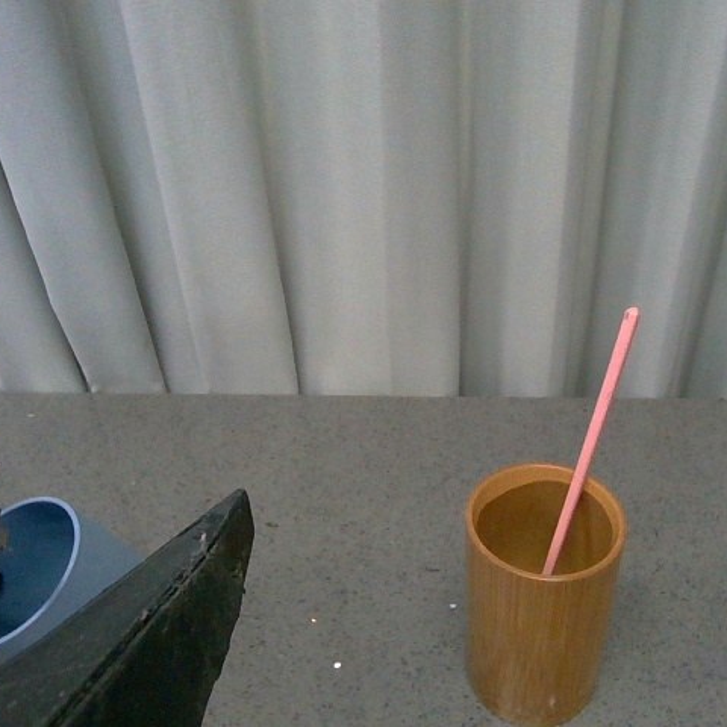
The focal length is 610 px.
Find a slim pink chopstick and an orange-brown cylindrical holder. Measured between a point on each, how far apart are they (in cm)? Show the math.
Slim pink chopstick: pixel (630, 317), depth ≈ 27.5 cm
Orange-brown cylindrical holder: pixel (536, 627), depth ≈ 29.1 cm
Difference in the image plane ≈ 15.4 cm
Depth difference = 29.1 - 27.5 = 1.6 cm
Total distance = sqrt(difference in the image plane^2 + depth difference^2) = sqrt(15.4^2 + 1.6^2) = 15.5 cm
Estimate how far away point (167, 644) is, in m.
0.074
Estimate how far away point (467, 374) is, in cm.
66.4
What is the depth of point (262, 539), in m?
0.463
